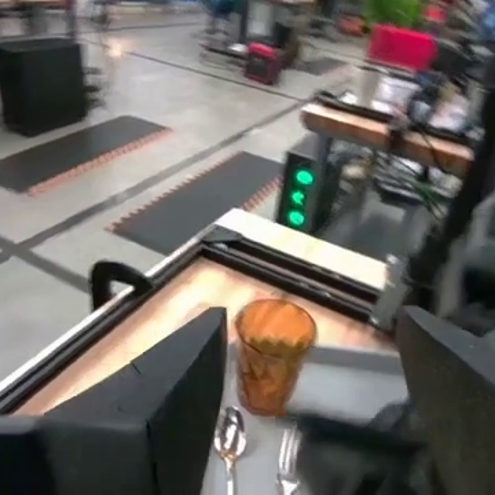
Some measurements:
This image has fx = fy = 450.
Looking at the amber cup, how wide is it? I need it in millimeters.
73 mm
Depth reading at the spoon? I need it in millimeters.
486 mm
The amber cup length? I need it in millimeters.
138 mm
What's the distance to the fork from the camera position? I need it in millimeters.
475 mm
